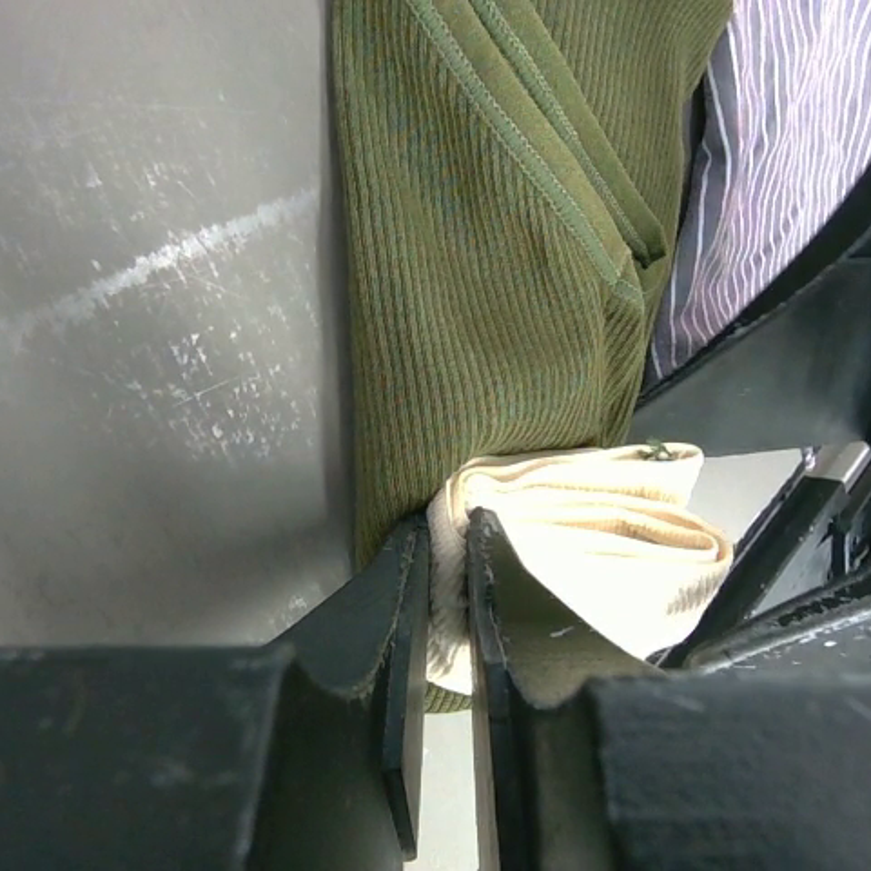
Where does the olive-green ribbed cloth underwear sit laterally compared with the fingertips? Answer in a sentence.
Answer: That's 0.5 in right.
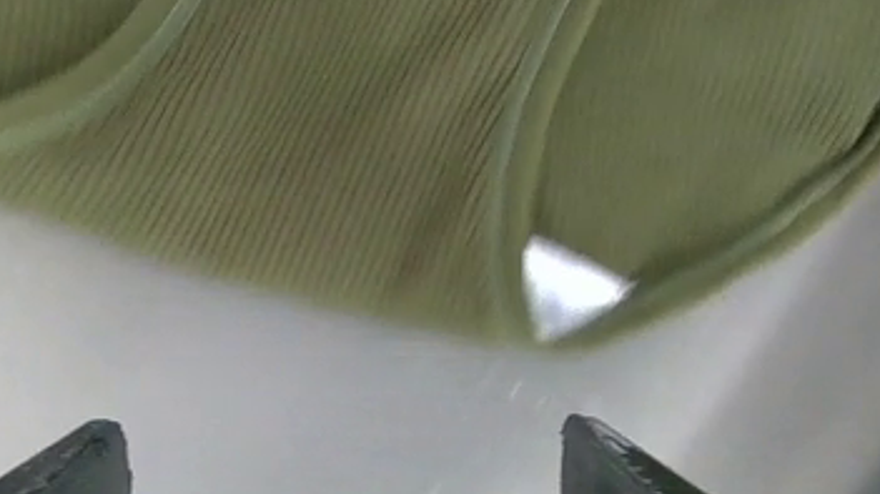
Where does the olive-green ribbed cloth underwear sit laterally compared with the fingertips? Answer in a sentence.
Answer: That's 0.1 in left.
